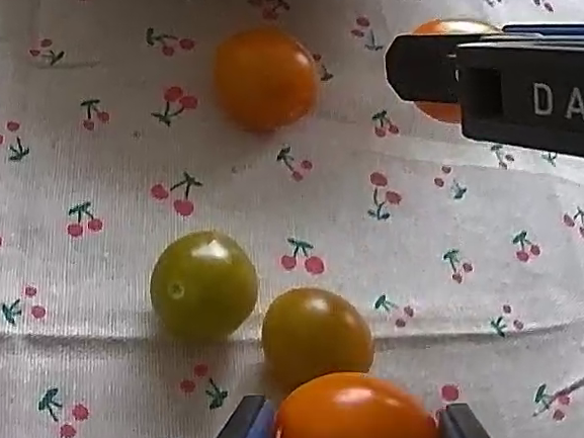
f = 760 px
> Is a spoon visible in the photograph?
No, none is visible.
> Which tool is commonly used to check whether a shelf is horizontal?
A spirit level.
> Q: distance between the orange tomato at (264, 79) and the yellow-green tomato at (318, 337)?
approximately 9.0 cm
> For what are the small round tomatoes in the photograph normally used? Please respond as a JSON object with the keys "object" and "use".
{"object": "tomato", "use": "eating and cooking"}
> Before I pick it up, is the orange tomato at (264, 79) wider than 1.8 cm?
yep
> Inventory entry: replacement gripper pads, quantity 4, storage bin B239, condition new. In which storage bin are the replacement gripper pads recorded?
The replacement gripper pads are recorded in storage bin B239.
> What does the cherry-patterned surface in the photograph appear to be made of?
It appears to be made of woven fabric.
